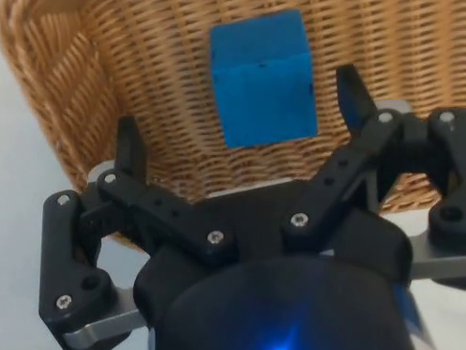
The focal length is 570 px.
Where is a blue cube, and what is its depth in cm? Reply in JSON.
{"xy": [263, 78], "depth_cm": 28.7}
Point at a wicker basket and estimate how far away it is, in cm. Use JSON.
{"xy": [102, 28], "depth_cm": 32.9}
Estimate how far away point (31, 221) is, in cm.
46.2
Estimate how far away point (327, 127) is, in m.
0.37
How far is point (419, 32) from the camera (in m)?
0.32
